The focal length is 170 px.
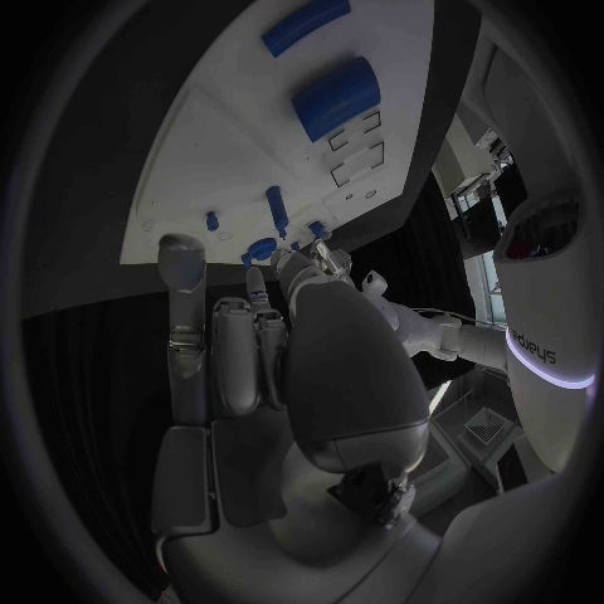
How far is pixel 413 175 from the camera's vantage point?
247 millimetres

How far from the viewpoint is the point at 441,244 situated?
3.559ft

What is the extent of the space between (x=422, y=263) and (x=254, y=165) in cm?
153.2

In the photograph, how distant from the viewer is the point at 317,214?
28.7cm

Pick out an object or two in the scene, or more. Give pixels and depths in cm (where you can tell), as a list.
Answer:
- thin blue rod [302,24]
- thick blue cylinder [335,98]
- blue knob [262,251]: 32.4 cm

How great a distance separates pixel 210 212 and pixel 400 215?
56.9 cm

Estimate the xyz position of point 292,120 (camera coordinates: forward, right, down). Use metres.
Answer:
(0.112, -0.004, -0.123)

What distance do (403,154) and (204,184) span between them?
0.260 meters

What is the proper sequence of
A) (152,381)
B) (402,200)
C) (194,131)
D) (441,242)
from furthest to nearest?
1. (441,242)
2. (152,381)
3. (402,200)
4. (194,131)

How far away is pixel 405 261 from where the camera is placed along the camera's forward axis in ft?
4.171

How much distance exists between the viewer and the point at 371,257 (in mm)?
1267

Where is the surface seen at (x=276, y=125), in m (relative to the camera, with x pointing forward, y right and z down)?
(0.112, -0.018, -0.118)

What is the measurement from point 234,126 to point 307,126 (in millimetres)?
52

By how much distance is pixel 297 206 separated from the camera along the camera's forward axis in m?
0.253

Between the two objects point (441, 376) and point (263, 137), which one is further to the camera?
point (441, 376)

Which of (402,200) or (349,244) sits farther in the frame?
(349,244)

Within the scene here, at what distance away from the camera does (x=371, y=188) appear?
25.2 centimetres

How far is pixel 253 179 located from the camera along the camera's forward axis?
0.147 m
